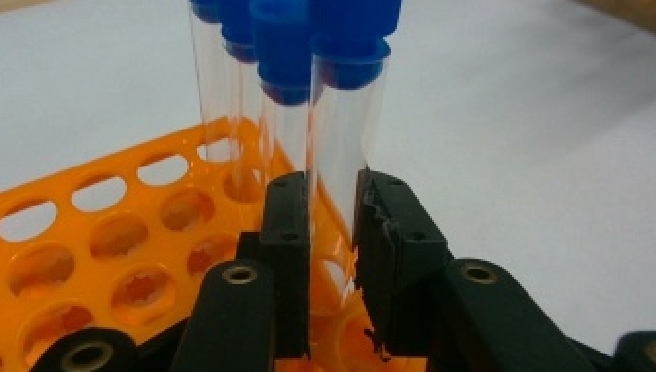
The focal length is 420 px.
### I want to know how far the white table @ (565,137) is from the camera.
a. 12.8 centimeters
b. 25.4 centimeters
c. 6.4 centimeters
b. 25.4 centimeters

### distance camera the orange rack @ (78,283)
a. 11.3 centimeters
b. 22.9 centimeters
a. 11.3 centimeters

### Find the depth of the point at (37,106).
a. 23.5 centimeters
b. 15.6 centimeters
a. 23.5 centimeters

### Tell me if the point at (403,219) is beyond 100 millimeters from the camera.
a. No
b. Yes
a. No

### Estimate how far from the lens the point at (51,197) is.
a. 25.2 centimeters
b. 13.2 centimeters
b. 13.2 centimeters

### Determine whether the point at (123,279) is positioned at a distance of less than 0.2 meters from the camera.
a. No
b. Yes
b. Yes

